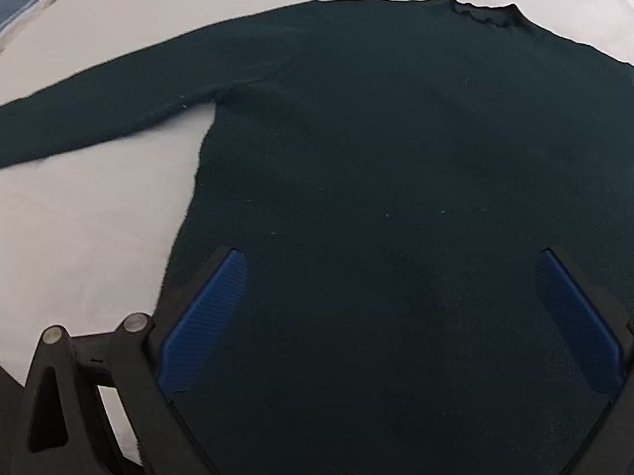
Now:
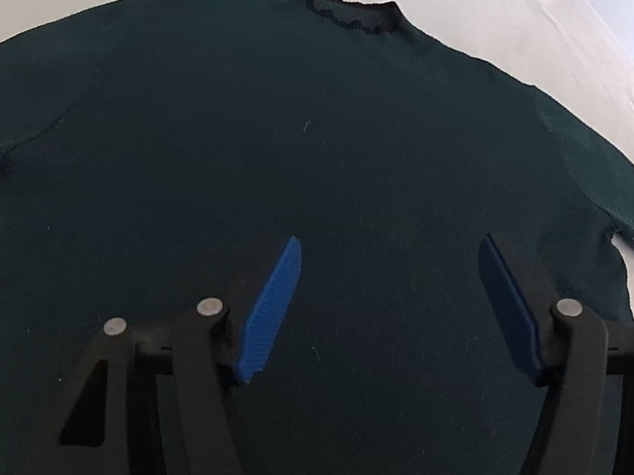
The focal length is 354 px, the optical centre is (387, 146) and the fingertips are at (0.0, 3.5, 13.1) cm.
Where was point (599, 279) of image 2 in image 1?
out of view
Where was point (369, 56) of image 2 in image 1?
[501, 43]
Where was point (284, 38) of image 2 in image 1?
[441, 29]
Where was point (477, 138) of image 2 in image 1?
[587, 96]
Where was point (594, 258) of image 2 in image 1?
out of view
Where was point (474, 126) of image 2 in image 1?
[584, 88]
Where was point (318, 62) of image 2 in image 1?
[468, 44]
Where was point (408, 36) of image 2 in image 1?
[528, 29]
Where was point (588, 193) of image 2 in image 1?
out of view
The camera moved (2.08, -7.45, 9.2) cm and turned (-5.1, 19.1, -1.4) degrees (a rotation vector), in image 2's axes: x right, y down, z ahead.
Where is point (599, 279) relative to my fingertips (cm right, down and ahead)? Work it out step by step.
Match in image 1: out of view, so can't triangulate
Estimated depth ≈ 23.7 cm
Right of the camera ≈ 17.3 cm
Down from the camera ≈ 10.9 cm
From the fingertips = (right, down, depth) − fingertips = (17.3, 10.9, 23.7) − (0.0, 3.5, 13.1) = (17.3, 7.4, 10.6) cm
Is that point where the fingertips would close? no
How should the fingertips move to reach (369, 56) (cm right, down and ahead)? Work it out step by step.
Match in image 1: (501, 43)
Lens distortion: too large to triangulate
Estimated depth ≈ 28.4 cm
Right of the camera ≈ -1.5 cm
Down from the camera ≈ -7.4 cm
From the fingertips = (right, down, depth) − fingertips = (-1.5, -7.4, 28.4) − (0.0, 3.5, 13.1) = (-1.5, -10.9, 15.3) cm
Is that point where the fingertips would close? no
